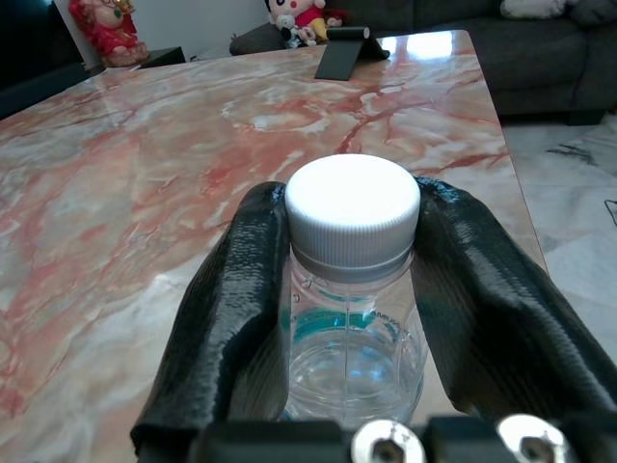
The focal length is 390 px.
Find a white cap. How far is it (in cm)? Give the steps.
Location: (352, 203)
Opposite edges: (289, 218), (416, 218)
Size in pixels = 416 - 289 = 127 px
Physical size ~ 2.6 cm
Depth = focal length * physical size / size in pixels = 390 * 2.6 / 127 = 8.0 cm
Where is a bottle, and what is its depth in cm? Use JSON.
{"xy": [359, 277], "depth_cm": 8.2}
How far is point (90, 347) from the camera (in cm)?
24.4
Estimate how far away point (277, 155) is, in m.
0.403
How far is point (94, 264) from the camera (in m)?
0.310
